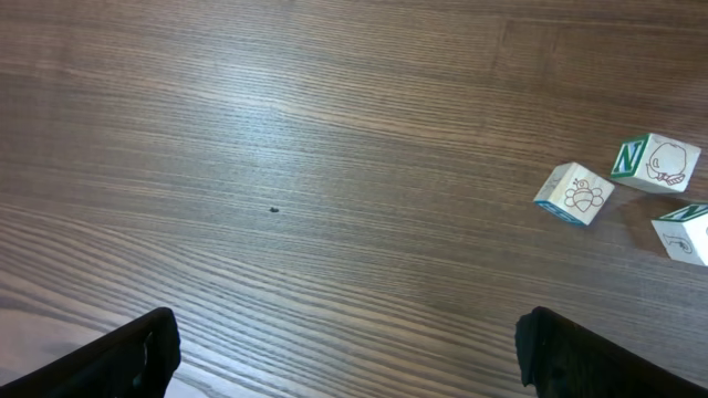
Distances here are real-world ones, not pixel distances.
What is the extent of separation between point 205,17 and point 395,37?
0.161 metres

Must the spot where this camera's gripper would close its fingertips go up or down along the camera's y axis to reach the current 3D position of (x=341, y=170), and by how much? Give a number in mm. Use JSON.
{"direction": "up", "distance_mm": 56}

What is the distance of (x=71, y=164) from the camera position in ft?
1.039

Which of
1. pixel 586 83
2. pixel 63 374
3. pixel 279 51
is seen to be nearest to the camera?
pixel 63 374

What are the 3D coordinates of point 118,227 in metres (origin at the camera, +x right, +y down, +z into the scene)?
(-0.205, 0.024, 0.310)

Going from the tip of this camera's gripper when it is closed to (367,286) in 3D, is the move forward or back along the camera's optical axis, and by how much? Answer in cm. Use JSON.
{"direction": "forward", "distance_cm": 18.2}

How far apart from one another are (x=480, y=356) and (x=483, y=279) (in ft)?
0.190

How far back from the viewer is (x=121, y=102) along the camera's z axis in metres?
0.309

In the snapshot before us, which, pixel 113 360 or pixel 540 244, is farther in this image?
pixel 540 244

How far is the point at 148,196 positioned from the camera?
0.305 m

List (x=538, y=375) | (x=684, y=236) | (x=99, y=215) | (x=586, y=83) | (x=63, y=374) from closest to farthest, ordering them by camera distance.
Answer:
1. (x=63, y=374)
2. (x=538, y=375)
3. (x=684, y=236)
4. (x=586, y=83)
5. (x=99, y=215)

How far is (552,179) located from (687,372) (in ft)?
0.530

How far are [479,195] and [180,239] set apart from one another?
0.244m

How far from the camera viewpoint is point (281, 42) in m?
0.288

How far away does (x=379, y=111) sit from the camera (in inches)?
10.86

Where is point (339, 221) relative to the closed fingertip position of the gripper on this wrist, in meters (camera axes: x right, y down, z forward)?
(-0.011, -0.017, 0.185)

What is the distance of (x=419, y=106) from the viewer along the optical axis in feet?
0.891

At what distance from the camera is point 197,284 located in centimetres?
29.9

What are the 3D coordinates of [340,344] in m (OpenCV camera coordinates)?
(-0.012, 0.113, 0.281)

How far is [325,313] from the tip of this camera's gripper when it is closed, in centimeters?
19.7

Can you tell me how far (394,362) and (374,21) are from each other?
10.37 inches

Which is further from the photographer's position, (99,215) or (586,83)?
(99,215)

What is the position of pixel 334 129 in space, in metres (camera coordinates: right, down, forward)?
(-0.016, -0.055, 0.281)

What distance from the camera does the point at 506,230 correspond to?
26.2 cm

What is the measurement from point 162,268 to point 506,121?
0.301 m

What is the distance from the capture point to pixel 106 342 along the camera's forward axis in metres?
0.071

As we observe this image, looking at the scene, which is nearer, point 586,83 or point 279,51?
point 586,83
